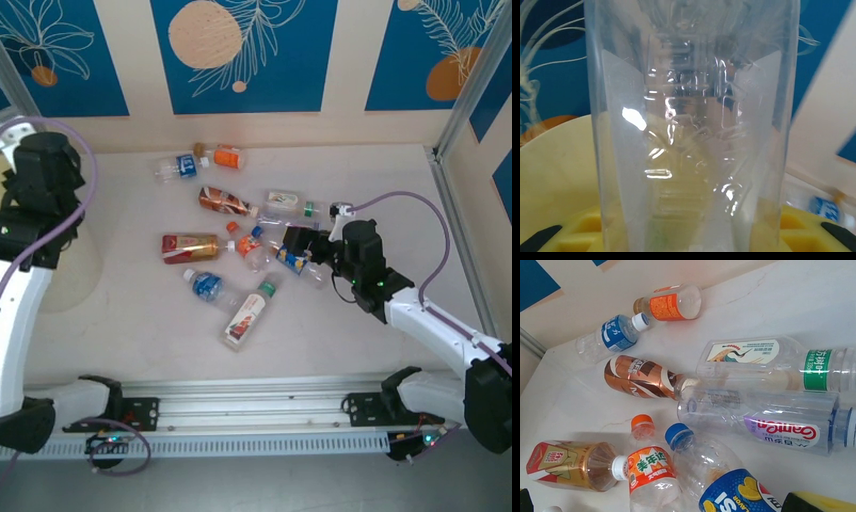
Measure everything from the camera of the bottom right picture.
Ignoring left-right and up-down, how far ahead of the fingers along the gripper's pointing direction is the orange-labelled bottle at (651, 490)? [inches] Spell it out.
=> Five inches
